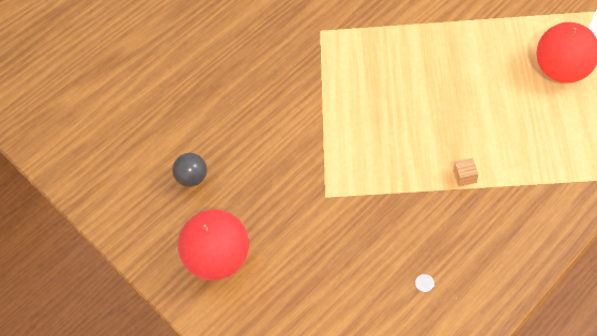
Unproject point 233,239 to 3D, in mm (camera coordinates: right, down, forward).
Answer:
(-67, 73, 808)

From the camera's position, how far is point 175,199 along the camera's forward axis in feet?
2.986

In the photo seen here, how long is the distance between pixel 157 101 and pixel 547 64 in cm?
48.2

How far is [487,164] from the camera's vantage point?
88.8 centimetres

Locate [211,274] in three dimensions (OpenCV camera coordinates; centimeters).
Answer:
(-9.0, 11.0, 81.1)

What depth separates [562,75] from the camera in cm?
89.9

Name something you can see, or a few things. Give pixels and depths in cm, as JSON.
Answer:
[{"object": "coin", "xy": [425, 283], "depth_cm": 82.2}]

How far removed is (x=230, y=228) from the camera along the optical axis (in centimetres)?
81.1

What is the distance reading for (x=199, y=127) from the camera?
3.146 ft

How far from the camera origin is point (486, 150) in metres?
0.898

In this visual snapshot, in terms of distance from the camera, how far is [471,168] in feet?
2.832

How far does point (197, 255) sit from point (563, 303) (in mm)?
1024

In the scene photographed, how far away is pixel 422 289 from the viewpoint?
0.819 m

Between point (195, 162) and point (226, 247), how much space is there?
0.131 metres
